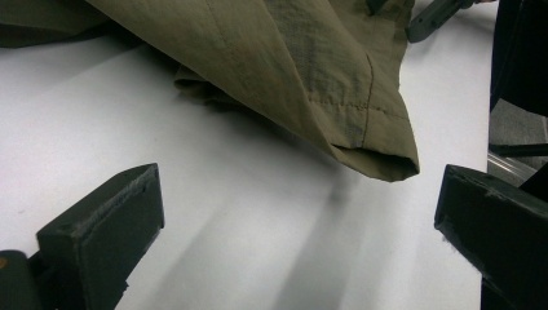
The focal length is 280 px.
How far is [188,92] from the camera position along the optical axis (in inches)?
6.69

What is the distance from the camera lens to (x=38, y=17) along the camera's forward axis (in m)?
0.168

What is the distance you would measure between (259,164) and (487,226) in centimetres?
10.4

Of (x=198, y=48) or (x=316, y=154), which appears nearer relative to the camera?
(x=198, y=48)

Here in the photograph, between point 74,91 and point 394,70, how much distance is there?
8.79 inches

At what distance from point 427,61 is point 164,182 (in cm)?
24.7

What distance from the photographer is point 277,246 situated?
129mm

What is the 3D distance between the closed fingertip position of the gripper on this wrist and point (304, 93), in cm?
3.8

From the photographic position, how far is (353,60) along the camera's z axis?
0.470 feet

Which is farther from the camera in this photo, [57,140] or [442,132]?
[442,132]

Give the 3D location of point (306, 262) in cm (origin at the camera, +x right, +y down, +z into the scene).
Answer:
(1.5, 4.9, 12.8)

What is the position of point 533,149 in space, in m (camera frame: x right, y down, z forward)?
(1.022, -0.024, 1.099)

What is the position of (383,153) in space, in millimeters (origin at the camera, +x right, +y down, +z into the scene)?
(53, -1, 135)

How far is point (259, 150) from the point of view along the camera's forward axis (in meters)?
0.157

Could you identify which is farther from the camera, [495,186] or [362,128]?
[362,128]

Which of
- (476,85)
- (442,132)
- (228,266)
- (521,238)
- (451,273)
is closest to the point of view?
(521,238)

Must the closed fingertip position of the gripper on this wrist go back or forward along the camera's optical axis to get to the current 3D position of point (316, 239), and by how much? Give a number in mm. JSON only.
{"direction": "forward", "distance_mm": 21}

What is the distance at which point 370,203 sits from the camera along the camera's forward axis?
0.503 ft

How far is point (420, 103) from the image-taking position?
0.215 metres

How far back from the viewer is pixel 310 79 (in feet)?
0.480

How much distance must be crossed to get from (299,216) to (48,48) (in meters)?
0.176

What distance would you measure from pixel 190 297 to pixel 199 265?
12 mm

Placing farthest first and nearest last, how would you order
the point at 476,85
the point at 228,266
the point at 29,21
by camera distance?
the point at 476,85 > the point at 29,21 > the point at 228,266

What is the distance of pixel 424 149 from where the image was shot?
0.188 m

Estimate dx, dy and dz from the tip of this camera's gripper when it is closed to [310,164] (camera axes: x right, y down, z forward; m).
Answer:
(0.011, -0.002, 0.046)

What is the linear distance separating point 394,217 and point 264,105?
0.092m

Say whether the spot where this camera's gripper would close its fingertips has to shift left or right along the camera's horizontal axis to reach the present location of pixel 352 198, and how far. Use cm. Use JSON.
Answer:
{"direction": "right", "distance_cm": 3.3}
